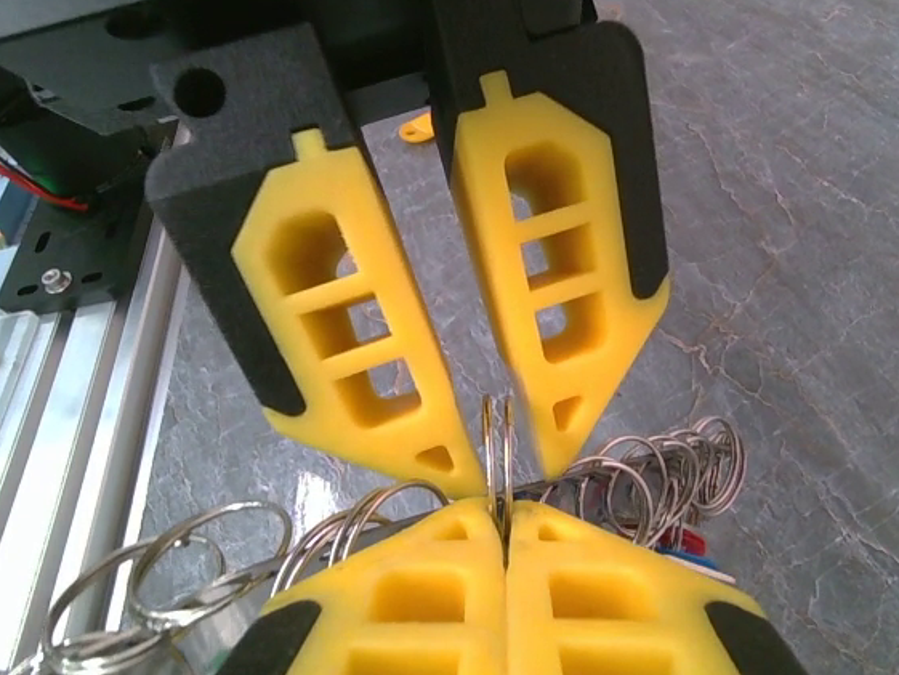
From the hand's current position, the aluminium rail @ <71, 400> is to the left.
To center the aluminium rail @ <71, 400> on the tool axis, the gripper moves 21.0 cm to the left and 10.1 cm down.
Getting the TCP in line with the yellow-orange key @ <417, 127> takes 5.6 cm to the left and 0.1 cm up.
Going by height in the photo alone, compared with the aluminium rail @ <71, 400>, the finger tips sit lower.
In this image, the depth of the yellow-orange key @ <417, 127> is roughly 37.3 cm.
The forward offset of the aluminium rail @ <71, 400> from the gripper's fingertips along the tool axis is 17.6 cm.
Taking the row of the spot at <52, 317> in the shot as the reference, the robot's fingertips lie below it.
